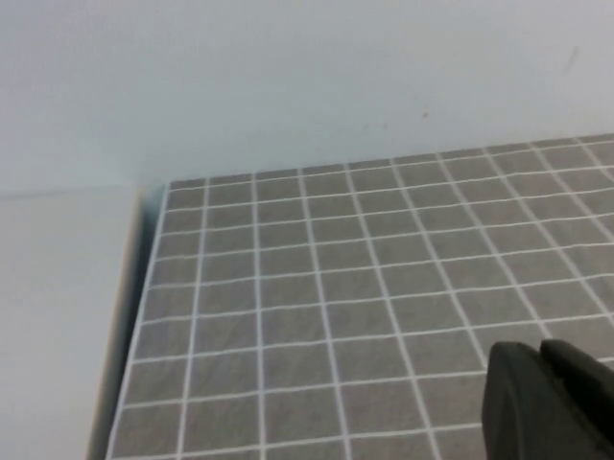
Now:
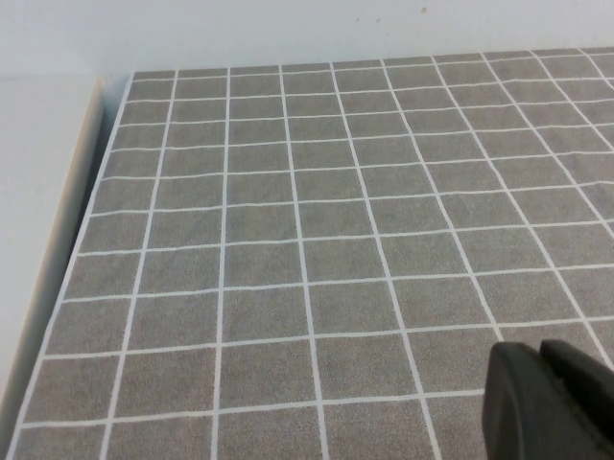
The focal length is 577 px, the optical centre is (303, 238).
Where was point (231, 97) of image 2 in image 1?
[258, 201]
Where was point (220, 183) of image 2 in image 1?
[253, 287]
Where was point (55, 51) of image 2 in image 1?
[100, 168]
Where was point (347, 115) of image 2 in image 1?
[364, 214]
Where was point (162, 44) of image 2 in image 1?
[195, 157]
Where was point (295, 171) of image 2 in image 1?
[320, 271]
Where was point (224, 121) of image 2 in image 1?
[252, 225]
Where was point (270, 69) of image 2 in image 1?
[290, 172]
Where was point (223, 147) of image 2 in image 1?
[253, 251]
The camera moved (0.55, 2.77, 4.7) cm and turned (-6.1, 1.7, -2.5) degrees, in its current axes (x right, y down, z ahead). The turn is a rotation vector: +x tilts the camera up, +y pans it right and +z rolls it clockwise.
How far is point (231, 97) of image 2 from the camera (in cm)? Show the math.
Same point in image 1: (258, 201)
Lens distortion: small
Corrected for the turn = (258, 201) rotated by (6.1, -1.7, 2.5) degrees = (243, 136)
Disparity in y = 136 - 97 = 39 px
Pixels from centre = 136 - 238 = -102 px
Depth = (focal length × move down - pixels from centre × move ahead) / disparity = (577 × 2.77 - (-102) × 4.7) / 39 = (1598.29 - (-479.4)) / 39 = 2077.69 / 39 = 53.3 cm
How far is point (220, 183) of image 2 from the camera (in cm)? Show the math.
Same point in image 1: (253, 287)
Lens distortion: small
Corrected for the turn = (253, 287) rotated by (6.1, -1.7, 2.5) degrees = (235, 223)
Disparity in y = 223 - 183 = 40 px
Pixels from centre = 223 - 238 = -15 px
Depth = (focal length × move down - pixels from centre × move ahead) / disparity = (577 × 2.77 - (-15) × 4.7) / 40 = (1598.29 - (-70.5)) / 40 = 1668.79 / 40 = 41.7 cm
